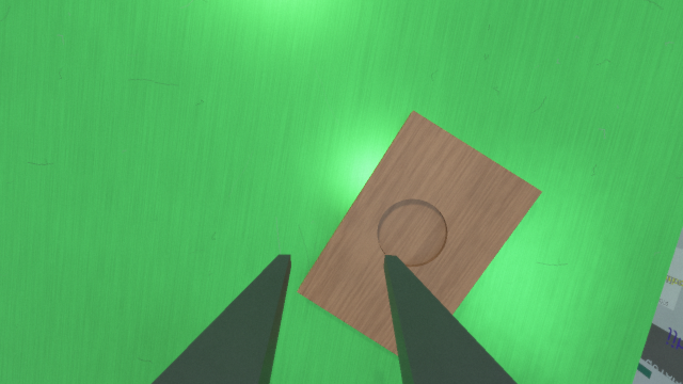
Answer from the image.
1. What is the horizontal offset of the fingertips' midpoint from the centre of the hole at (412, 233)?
4.5 centimetres
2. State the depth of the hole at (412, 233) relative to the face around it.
0.4 centimetres
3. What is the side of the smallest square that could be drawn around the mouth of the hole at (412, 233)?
4.8 centimetres
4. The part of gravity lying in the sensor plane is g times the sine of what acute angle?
7 degrees
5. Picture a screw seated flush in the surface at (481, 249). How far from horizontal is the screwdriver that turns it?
90 degrees
